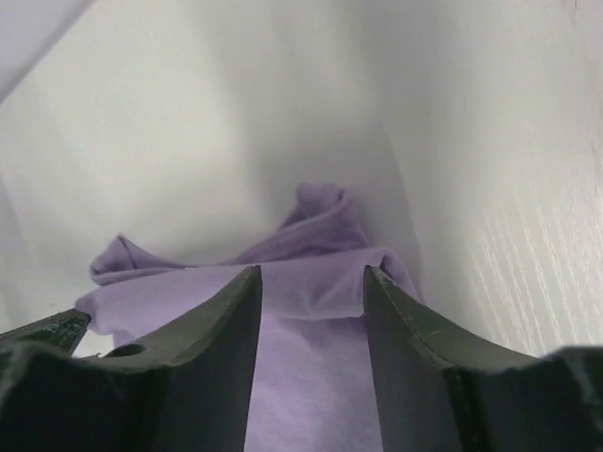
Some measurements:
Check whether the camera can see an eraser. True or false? False
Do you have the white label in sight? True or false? False
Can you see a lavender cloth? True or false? True
